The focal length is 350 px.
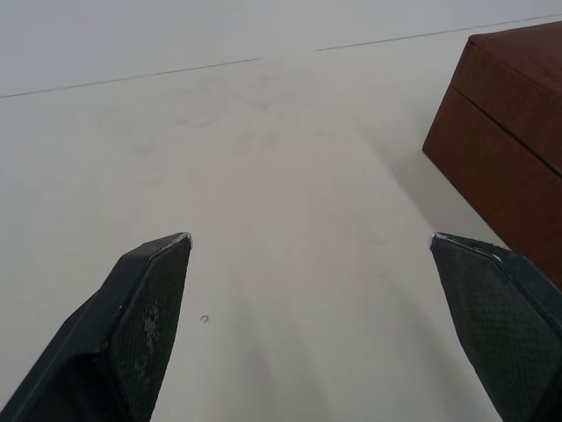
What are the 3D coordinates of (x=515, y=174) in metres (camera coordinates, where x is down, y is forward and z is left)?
(-0.019, 0.180, -0.123)

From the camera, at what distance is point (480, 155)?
19.8 centimetres

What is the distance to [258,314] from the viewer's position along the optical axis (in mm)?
161

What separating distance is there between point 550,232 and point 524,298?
0.136m

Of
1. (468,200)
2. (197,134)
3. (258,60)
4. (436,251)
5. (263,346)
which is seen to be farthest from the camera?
(258,60)

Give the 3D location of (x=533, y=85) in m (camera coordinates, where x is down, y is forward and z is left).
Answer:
(-0.059, 0.162, -0.119)

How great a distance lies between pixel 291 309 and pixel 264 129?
5.66 inches

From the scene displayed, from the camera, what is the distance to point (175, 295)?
0.278 feet

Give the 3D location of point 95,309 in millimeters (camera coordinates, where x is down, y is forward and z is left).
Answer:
(17, 60, 33)

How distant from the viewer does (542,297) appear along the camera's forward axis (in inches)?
2.42

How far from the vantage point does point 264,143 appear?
247 mm

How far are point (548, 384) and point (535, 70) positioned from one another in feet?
0.536

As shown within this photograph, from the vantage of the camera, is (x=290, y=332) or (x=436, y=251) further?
(x=290, y=332)

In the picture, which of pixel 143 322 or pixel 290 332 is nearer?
pixel 143 322

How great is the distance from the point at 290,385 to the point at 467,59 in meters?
0.193

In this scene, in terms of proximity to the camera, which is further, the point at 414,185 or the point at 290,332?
the point at 414,185

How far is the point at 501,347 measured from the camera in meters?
0.069

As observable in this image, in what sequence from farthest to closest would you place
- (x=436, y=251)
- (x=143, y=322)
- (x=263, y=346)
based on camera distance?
(x=263, y=346) > (x=436, y=251) > (x=143, y=322)

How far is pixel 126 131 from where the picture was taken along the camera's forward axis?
25.7cm

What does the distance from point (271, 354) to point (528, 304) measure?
0.110 metres

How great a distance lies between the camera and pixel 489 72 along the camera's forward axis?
0.181 meters

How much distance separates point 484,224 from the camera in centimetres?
20.8

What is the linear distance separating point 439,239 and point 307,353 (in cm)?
8.3
